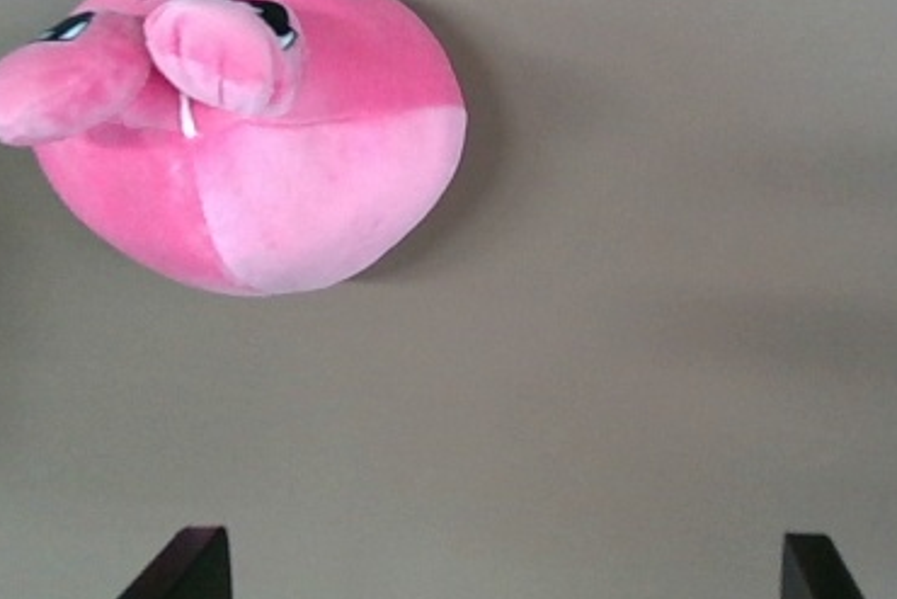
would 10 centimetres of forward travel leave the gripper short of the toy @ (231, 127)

yes

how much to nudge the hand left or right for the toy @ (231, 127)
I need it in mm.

left: 119 millimetres

